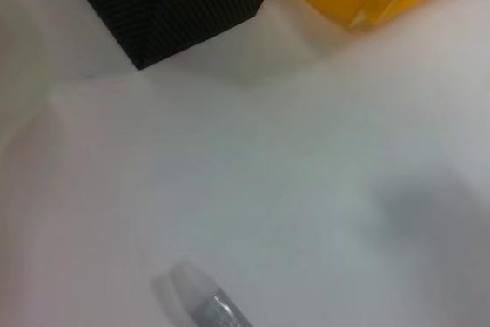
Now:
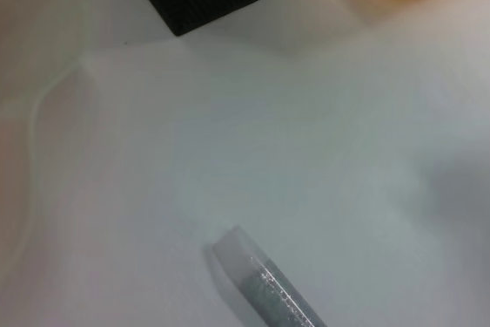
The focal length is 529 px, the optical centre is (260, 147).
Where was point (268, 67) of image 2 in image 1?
[226, 99]
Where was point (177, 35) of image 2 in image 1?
[139, 69]
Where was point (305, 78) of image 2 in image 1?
[261, 109]
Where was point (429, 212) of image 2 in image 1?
[376, 235]
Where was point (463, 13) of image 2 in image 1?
[412, 45]
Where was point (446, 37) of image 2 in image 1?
[395, 69]
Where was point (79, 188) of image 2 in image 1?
[42, 218]
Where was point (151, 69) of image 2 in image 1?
[113, 101]
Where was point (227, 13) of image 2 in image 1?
[188, 47]
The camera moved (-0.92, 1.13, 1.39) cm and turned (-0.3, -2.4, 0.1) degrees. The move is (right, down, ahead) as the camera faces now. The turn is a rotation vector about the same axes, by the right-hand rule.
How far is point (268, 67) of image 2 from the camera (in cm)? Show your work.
Match in image 1: (226, 99)
Lens distortion: small
With the camera's turn undone = (226, 99) rotated by (0.3, 2.4, -0.1) degrees = (248, 96)
Parallax in y = 96 − 67 = 29 px
Pixels from centre = 96 − 147 = -51 px
Depth = (focal length × move down − pixels from centre × move ahead) / parallax = (529 × 1.13 − (-51) × 1.39) / 29 = (597.77 − (-70.89)) / 29 = 668.66 / 29 = 23.1 cm
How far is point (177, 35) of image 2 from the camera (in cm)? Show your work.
Match in image 1: (139, 69)
Lens distortion: small
With the camera's turn undone = (139, 69) rotated by (0.3, 2.4, -0.1) degrees = (162, 67)
Parallax in y = 67 − 35 = 32 px
Pixels from centre = 67 − 147 = -80 px
Depth = (focal length × move down − pixels from centre × move ahead) / parallax = (529 × 1.13 − (-80) × 1.39) / 32 = (597.77 − (-111.2)) / 32 = 708.97 / 32 = 22.2 cm
